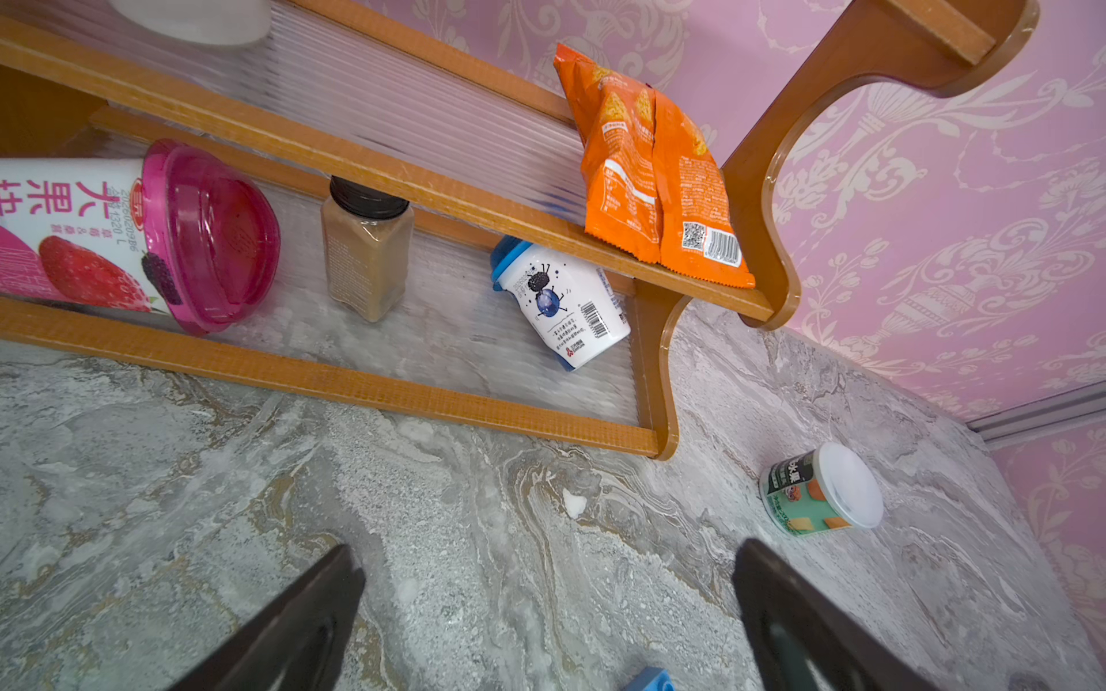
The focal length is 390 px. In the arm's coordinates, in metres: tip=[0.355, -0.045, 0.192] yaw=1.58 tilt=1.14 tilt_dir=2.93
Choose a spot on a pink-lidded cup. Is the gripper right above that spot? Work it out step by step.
Pink-lidded cup: pixel (155, 234)
Spot straight below the gripper: (418, 604)
Gap right in the image ≈ -0.167 m
Gap up in the image ≈ 0.136 m
Image right, in the arm's axes = (cos(yaw), sin(yaw)) = (cos(1.58), sin(1.58)) = (-0.009, 1.000)
Image up, in the arm's axes = (-sin(yaw), cos(yaw)) = (-1.000, -0.009)
Move = gap right × image right + gap up × image up = -0.167 × (-0.009, 1.000) + 0.136 × (-1.000, -0.009) = (-0.134, -0.168) m
Target = tip + move = (0.355, -0.045) + (-0.134, -0.168) = (0.221, -0.213) m
Length of the move = √((-0.134)² + (-0.168)²) = 0.215 m
Lined up (within 0.02 m)? 0.215 ≥ 0.02, so no
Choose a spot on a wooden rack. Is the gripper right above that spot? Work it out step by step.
Wooden rack: pixel (931, 44)
Spot straight below the gripper: (418, 604)
Gap right in the image ≈ 0.140 m
Gap up in the image ≈ 0.188 m
Image right, in the arm's axes = (cos(yaw), sin(yaw)) = (cos(1.58), sin(1.58)) = (-0.009, 1.000)
Image up, in the arm's axes = (-sin(yaw), cos(yaw)) = (-1.000, -0.009)
Move = gap right × image right + gap up × image up = 0.140 × (-0.009, 1.000) + 0.188 × (-1.000, -0.009) = (-0.189, 0.138) m
Target = tip + move = (0.355, -0.045) + (-0.189, 0.138) = (0.166, 0.093) m
Length of the move = √((-0.189)² + 0.138²) = 0.234 m
Lined up (within 0.02 m)? 0.234 ≥ 0.02, so no
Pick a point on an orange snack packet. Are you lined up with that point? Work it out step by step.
Orange snack packet: pixel (608, 99)
Spot straight below the gripper: (418, 604)
Gap right in the image ≈ 0.028 m
Gap up in the image ≈ 0.215 m
Image right, in the arm's axes = (cos(yaw), sin(yaw)) = (cos(1.58), sin(1.58)) = (-0.009, 1.000)
Image up, in the arm's axes = (-sin(yaw), cos(yaw)) = (-1.000, -0.009)
Move = gap right × image right + gap up × image up = 0.028 × (-0.009, 1.000) + 0.215 × (-1.000, -0.009) = (-0.215, 0.026) m
Target = tip + move = (0.355, -0.045) + (-0.215, 0.026) = (0.140, -0.019) m
Length of the move = √((-0.215)² + 0.026²) = 0.217 m
Lined up (within 0.02 m)? 0.217 ≥ 0.02, so no
